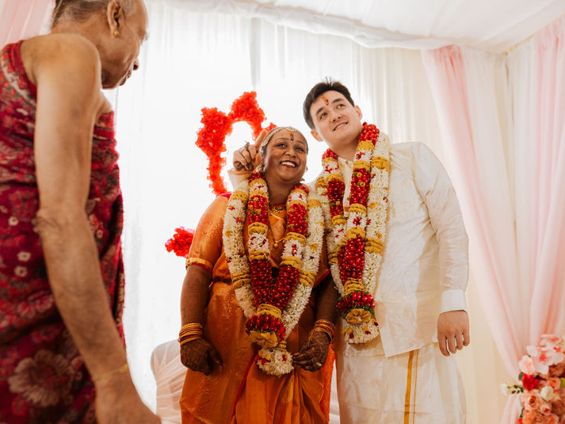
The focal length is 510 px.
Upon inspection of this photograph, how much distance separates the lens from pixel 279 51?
3892 mm

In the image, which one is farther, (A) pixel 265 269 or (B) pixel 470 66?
(B) pixel 470 66

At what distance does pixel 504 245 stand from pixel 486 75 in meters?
1.44

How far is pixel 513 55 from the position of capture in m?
4.30

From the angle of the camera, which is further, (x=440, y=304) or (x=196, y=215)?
(x=196, y=215)

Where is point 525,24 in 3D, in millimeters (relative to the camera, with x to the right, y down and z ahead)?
(1895, -1461, 3989)

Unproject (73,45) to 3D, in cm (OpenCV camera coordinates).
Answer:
(-40, -32, 100)

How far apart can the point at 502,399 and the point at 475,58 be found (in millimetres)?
2745

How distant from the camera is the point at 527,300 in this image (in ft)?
12.2

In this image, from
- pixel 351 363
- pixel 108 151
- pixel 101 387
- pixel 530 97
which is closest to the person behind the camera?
pixel 101 387

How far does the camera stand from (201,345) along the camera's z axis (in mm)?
2031

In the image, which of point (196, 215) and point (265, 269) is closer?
point (265, 269)

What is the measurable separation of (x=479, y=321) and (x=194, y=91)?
278cm

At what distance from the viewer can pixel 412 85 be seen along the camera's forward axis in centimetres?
423

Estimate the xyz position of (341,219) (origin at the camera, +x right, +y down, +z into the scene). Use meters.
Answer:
(0.26, 0.04, 2.25)

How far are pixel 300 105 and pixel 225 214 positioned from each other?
1814 millimetres

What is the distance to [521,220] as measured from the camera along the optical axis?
394 cm

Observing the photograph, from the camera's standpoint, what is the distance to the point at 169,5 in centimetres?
351

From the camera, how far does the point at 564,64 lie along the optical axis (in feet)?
12.0

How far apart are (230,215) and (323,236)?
424 mm

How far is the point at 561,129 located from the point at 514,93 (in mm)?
781

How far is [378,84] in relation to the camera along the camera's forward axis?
4145mm

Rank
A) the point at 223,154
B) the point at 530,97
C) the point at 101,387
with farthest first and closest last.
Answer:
the point at 530,97 → the point at 223,154 → the point at 101,387
